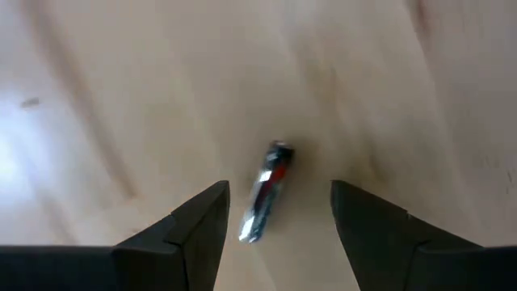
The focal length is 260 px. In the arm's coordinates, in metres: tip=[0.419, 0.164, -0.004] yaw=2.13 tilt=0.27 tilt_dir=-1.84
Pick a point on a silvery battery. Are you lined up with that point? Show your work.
Silvery battery: at (280, 152)
Going straight down, the gripper lands at: (285, 190)
Error right in the picture ≈ -0.002 m
Error up in the picture ≈ 0.017 m
Picture right, in the arm's axes = (cos(yaw), sin(yaw)) = (cos(2.13), sin(2.13)) = (-0.531, 0.848)
Picture up, in the arm's axes = (-sin(yaw), cos(yaw)) = (-0.848, -0.531)
Move = error right * picture right + error up * picture up = -0.002 * (-0.531, 0.848) + 0.017 * (-0.848, -0.531) = (-0.013, -0.011) m
New position = tip + move = (0.419, 0.164) + (-0.013, -0.011) = (0.406, 0.153) m
Distance to move = sqrt((-0.013)^2 + (-0.011)^2) = 0.017 m
Lined up (within 0.02 m)? 0.017 < 0.02, so yes
